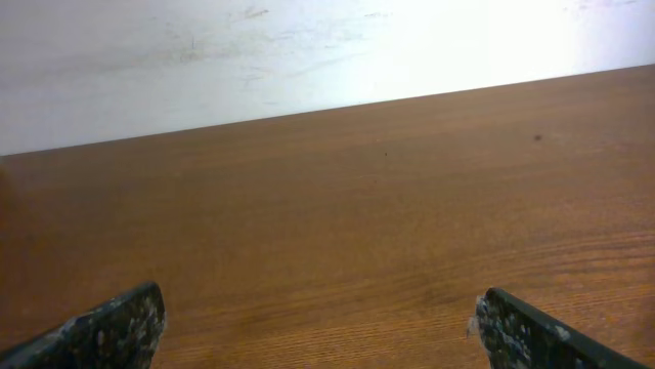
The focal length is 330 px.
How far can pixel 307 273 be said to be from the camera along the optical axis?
302mm

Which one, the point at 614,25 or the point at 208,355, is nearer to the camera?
the point at 208,355

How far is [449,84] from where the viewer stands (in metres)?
0.606

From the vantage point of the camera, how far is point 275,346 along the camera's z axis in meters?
0.247

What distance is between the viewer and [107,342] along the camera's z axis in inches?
2.76

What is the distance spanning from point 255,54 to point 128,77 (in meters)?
0.217

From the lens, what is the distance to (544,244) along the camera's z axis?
0.977 ft

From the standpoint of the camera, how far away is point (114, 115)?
0.585 meters

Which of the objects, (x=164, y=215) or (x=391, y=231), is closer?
(x=391, y=231)

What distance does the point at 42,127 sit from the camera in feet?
1.928

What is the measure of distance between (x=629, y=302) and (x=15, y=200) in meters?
0.707

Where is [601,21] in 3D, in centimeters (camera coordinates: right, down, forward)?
(46.7, -28.0, 56.3)

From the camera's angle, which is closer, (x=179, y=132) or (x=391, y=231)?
(x=391, y=231)

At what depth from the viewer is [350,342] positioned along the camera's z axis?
24.4cm

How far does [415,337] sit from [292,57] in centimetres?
46.9

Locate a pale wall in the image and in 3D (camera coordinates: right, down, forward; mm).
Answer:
(306, 51), at (-37, -222, 553)

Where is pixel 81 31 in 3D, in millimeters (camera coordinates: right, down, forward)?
(-383, -237, 509)

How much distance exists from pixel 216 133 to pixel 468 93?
45.4 centimetres
